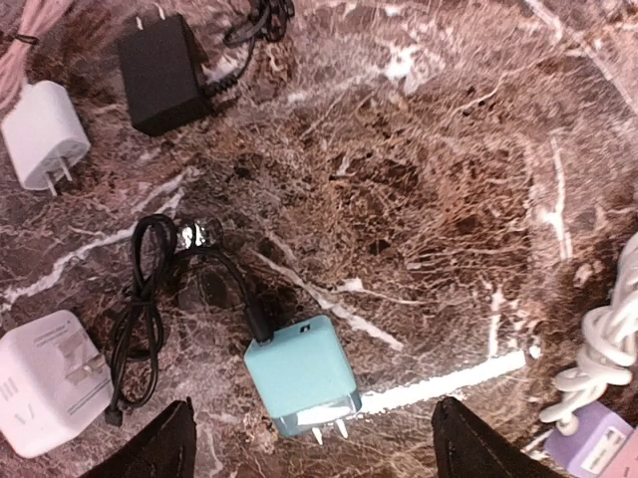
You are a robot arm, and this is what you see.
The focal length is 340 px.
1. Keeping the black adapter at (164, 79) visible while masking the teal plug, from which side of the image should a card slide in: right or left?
right
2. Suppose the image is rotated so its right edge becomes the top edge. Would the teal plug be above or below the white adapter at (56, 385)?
above
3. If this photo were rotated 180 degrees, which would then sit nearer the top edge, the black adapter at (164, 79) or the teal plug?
the teal plug
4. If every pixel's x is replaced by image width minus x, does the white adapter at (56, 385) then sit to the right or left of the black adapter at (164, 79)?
right
